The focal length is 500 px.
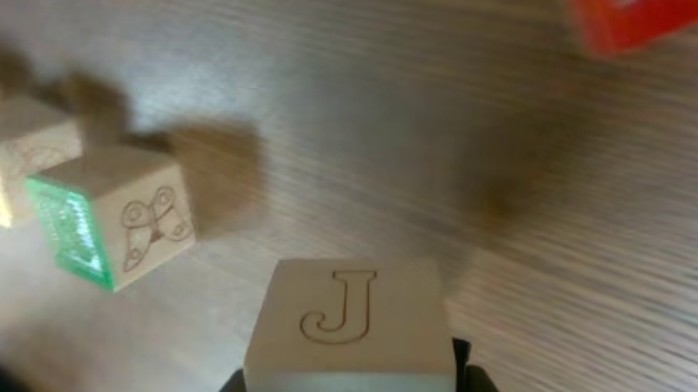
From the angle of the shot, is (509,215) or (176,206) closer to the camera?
(509,215)

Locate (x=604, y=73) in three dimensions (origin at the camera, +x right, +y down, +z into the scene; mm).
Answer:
(40, -19, 81)

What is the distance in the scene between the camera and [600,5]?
5.1cm

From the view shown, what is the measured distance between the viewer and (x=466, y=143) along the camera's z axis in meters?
0.097

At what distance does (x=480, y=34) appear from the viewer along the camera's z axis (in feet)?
0.290

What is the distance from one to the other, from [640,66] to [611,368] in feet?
0.194

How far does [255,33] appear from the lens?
0.113 meters

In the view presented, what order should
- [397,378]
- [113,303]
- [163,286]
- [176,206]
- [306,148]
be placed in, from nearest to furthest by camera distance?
[397,378], [306,148], [176,206], [163,286], [113,303]

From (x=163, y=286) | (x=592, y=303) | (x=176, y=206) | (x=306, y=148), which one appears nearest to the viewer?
(x=592, y=303)

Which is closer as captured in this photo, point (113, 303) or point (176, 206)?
point (176, 206)

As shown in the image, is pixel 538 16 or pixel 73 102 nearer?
pixel 538 16

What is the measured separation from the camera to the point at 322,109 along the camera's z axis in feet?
0.366

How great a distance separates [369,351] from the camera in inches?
2.71

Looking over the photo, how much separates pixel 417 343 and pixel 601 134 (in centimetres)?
4.7

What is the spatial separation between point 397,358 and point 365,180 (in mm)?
53

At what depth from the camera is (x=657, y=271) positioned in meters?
0.088

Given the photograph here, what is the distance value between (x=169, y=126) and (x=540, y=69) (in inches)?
3.95

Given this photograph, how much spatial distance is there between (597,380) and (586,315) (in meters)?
0.016

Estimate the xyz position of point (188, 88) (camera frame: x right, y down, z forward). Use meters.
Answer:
(-0.042, -0.028, 0.131)

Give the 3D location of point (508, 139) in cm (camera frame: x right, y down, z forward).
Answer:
(2.9, -1.0, 9.3)

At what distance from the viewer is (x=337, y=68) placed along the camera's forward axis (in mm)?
106

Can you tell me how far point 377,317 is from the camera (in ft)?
0.246

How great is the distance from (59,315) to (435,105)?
23.7 centimetres
